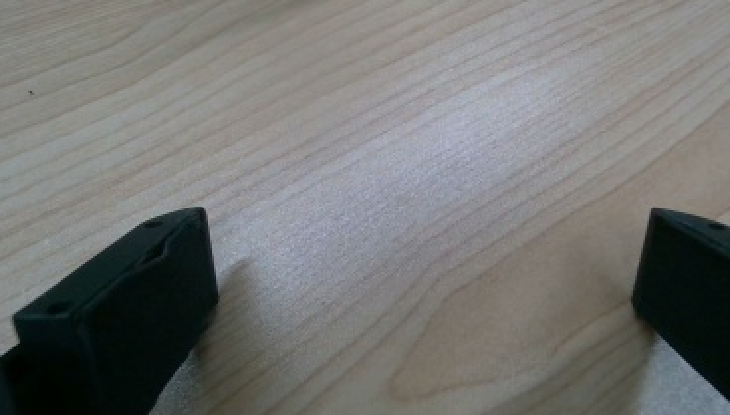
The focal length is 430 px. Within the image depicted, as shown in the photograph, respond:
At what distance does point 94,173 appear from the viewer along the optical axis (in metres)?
0.112

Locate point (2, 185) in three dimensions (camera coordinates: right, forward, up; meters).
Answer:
(-0.092, 0.112, 0.006)

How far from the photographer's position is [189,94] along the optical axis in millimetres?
123

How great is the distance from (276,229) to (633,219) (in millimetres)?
88

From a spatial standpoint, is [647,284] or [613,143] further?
[613,143]

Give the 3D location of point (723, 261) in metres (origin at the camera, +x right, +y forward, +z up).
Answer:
(0.055, 0.064, -0.008)

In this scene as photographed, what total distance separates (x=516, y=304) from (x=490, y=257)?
1.2 centimetres

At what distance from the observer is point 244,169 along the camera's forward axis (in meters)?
0.112

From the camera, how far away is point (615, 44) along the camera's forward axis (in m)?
0.128

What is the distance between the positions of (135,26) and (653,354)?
0.166 meters

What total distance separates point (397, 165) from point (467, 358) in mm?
49

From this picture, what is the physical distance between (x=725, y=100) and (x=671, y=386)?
8.5 cm

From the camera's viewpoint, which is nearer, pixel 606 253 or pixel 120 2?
pixel 606 253

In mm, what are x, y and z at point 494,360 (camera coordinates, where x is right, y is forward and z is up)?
(28, 91, -32)

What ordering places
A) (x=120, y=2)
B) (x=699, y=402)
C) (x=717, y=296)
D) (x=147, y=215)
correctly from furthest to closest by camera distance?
(x=120, y=2)
(x=147, y=215)
(x=699, y=402)
(x=717, y=296)

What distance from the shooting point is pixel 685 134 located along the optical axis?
11.4 cm

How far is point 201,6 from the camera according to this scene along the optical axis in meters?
0.138

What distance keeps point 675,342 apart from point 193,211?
0.091 metres

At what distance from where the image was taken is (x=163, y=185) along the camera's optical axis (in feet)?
0.363

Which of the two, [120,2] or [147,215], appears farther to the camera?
[120,2]

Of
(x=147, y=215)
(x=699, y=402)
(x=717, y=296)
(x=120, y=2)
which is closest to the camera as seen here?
(x=717, y=296)

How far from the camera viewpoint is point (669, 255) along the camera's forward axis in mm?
74

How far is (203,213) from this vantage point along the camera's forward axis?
3.26 inches
